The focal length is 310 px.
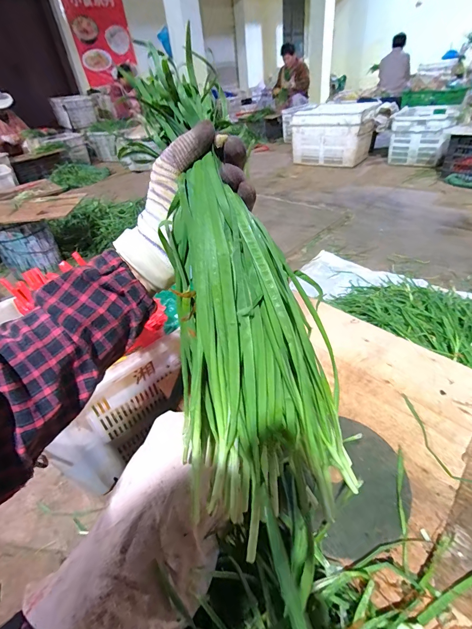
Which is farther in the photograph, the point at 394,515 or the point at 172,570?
the point at 394,515

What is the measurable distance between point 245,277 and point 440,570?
0.439m

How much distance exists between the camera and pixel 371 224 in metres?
1.632

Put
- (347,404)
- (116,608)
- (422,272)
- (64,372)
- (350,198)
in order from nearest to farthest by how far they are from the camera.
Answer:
1. (64,372)
2. (116,608)
3. (347,404)
4. (422,272)
5. (350,198)

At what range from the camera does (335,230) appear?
64.64 inches

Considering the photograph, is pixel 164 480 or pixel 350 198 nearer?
pixel 164 480

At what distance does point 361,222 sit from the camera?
5.467ft

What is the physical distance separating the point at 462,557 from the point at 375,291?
766mm

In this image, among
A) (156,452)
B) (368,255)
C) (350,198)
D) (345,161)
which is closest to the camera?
(156,452)

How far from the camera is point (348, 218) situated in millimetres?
1727

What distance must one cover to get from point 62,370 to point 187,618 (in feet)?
1.057

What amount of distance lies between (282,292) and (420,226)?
61.83 inches

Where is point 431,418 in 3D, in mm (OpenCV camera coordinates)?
(337, 179, 542)

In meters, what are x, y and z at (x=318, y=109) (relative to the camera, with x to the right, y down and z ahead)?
(0.603, -1.506, 2.309)

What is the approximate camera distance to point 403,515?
17.22 inches

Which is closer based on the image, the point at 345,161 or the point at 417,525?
the point at 417,525

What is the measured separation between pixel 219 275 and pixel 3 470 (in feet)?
0.784

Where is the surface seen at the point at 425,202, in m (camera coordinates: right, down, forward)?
(1.039, -0.612, 1.721)

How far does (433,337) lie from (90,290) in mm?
826

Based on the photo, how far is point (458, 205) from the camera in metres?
1.646

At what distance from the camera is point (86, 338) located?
10.87 inches

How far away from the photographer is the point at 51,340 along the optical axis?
0.266 metres

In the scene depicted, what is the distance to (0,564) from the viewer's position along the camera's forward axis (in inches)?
25.49
